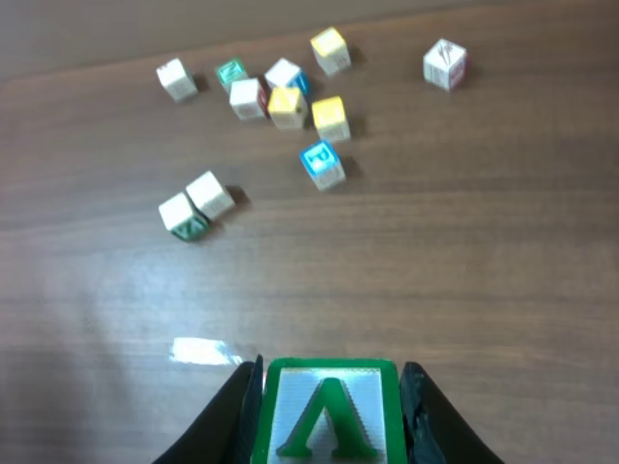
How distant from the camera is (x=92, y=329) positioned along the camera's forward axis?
42.3 centimetres

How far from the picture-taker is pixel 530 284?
0.32m

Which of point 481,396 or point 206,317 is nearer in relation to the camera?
point 481,396

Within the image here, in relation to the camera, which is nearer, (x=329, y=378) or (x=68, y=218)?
(x=329, y=378)

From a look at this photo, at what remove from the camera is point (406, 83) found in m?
0.43

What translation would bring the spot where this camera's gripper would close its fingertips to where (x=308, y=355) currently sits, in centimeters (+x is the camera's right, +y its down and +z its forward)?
(-0.6, 6.9, 25.7)

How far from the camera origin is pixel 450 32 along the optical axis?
1.458ft

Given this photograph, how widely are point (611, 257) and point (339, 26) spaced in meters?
0.38

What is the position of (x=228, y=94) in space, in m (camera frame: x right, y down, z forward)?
(-0.091, -0.157, 0.484)

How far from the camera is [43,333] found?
43.7cm

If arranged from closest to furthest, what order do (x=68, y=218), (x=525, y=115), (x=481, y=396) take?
1. (x=481, y=396)
2. (x=525, y=115)
3. (x=68, y=218)

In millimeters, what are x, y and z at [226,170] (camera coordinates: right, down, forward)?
(-88, -65, 454)

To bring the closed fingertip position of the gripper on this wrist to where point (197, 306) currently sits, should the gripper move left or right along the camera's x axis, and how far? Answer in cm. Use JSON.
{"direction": "left", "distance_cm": 11.0}

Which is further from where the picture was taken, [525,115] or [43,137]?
[43,137]

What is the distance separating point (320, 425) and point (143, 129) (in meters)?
0.51

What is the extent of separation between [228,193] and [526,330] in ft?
1.00

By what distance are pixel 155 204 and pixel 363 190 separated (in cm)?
22.7

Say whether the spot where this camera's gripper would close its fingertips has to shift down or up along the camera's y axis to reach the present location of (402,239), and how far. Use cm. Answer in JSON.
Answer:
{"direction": "up", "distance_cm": 2.8}

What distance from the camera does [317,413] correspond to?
3.10 inches

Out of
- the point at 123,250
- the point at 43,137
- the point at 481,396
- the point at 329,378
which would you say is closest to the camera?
the point at 329,378

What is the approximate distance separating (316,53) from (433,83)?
13.1 centimetres

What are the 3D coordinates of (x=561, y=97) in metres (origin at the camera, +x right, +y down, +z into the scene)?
(0.238, -0.127, 0.379)

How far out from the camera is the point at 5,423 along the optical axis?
0.41 metres

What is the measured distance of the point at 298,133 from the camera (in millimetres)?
447

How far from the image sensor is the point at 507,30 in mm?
425

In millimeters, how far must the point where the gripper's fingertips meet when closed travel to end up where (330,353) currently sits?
261

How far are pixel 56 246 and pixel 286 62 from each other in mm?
326
